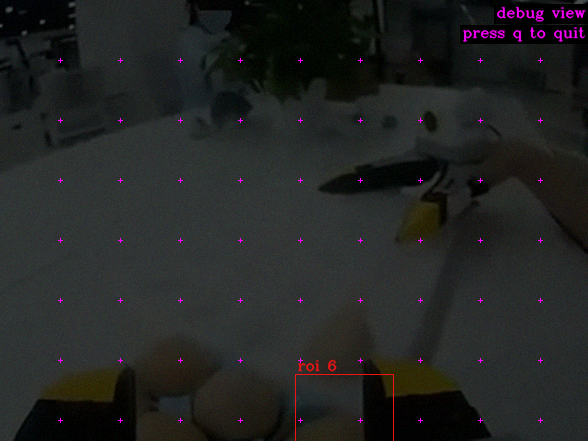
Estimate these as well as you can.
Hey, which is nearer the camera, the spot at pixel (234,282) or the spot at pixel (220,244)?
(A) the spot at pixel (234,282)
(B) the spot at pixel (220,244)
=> A
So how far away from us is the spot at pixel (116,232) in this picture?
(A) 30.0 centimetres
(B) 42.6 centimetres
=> B
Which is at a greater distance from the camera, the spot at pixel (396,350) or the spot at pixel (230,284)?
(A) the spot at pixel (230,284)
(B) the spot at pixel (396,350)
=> A
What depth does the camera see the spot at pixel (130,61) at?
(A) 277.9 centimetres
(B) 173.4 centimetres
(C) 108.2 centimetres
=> A
